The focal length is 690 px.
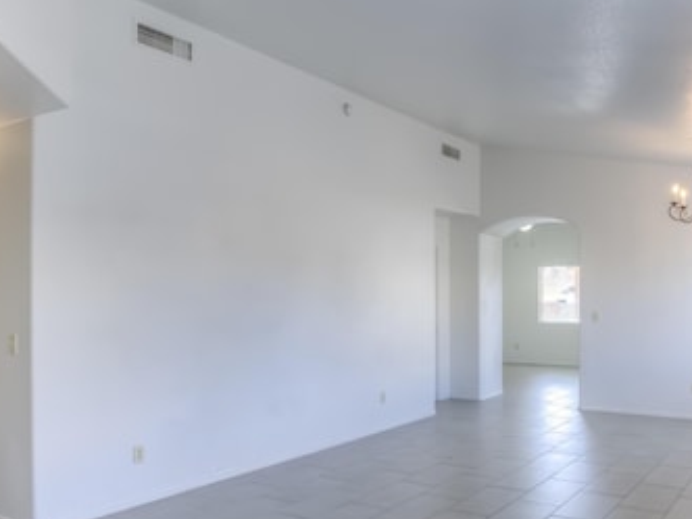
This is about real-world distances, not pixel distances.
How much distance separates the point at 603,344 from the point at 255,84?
4.88 metres

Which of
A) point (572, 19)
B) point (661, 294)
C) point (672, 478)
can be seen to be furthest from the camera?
point (661, 294)

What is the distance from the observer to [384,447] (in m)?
6.15

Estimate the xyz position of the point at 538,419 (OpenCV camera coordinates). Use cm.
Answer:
(214, 177, 738)

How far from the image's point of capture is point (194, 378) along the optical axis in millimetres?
4978

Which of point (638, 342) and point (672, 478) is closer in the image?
point (672, 478)

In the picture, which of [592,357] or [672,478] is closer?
[672,478]

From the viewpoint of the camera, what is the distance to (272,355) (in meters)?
5.61

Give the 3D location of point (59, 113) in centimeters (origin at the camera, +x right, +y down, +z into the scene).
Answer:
(-163, -83, 428)

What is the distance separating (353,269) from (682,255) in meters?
3.73

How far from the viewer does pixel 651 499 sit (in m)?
4.42

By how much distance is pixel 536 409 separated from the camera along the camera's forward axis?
806cm

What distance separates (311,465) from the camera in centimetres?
552

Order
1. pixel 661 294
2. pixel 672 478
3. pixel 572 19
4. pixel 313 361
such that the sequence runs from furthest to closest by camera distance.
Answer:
pixel 661 294, pixel 313 361, pixel 672 478, pixel 572 19

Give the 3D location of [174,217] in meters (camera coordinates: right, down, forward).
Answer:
(-1.14, -0.27, 4.90)

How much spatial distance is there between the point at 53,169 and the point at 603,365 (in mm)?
6104

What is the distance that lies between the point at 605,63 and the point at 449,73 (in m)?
1.39

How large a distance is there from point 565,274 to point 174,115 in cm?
940

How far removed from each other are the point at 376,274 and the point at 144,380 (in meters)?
2.77

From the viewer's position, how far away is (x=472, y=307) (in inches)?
348

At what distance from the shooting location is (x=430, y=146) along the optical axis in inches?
304

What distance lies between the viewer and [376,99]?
670 cm
